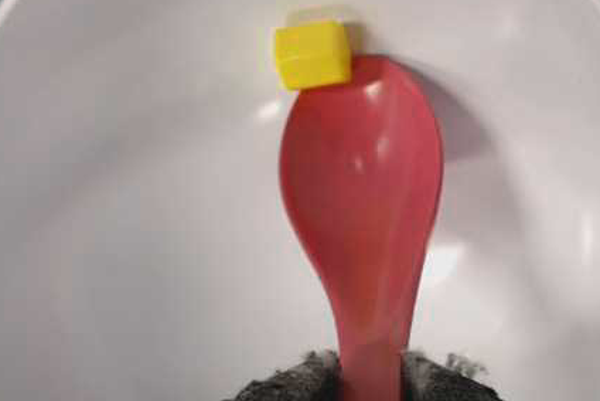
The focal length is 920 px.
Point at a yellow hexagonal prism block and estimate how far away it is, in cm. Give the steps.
Location: (312, 55)
Endpoints: (273, 60), (351, 46)
Size in the image = sqrt((351 - 273)**2 + (60 - 46)**2) = 79 px
True size ~ 1.7 cm
Depth = focal length * true size / size in the image = 920 * 1.7 / 79 = 19.8 cm
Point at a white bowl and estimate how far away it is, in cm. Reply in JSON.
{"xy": [106, 264], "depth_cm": 22.1}
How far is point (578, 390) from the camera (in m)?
0.190
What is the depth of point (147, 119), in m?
0.216
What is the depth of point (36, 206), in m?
0.205
